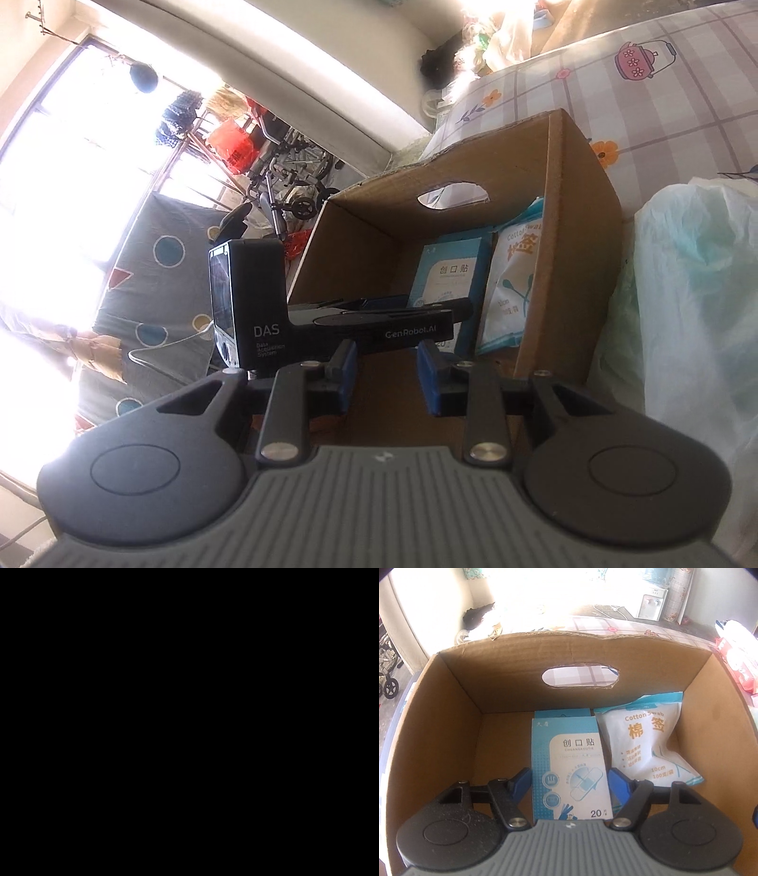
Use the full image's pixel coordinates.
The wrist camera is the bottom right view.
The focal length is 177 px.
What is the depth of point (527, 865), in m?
0.039
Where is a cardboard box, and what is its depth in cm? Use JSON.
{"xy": [450, 715], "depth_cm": 15.6}
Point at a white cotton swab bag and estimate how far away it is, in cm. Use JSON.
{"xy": [646, 743], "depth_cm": 16.1}
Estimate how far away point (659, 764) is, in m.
0.148
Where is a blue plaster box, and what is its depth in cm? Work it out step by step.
Location: (568, 757)
Endpoints: (531, 766), (604, 763)
Size in pixels = √((604 - 531)² + (766 - 763)²) = 73 px
True size ≈ 7.4 cm
Distance = focal length × true size / size in pixels = 177 × 7.4 / 73 = 17.9 cm
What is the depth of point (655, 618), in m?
1.258
